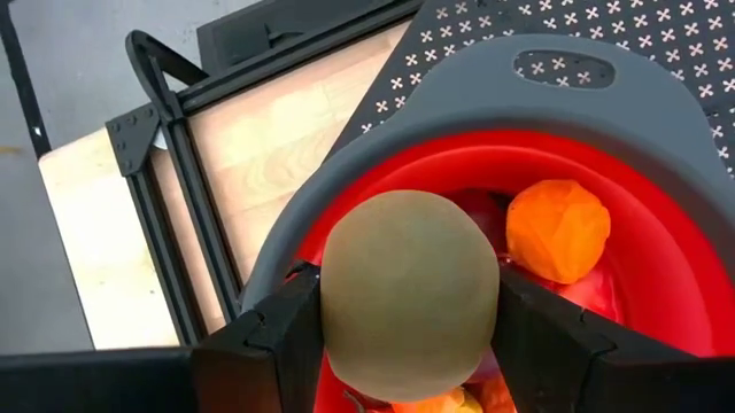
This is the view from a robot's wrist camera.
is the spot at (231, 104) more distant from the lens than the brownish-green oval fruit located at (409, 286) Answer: Yes.
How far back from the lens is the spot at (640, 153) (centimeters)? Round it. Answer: 13 cm.
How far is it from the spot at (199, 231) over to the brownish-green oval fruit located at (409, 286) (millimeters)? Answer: 336 mm.
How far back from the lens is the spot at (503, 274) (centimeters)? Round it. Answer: 9 cm.
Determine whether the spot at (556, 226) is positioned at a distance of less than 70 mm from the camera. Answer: No.
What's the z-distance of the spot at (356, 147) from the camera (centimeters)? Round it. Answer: 14 cm.
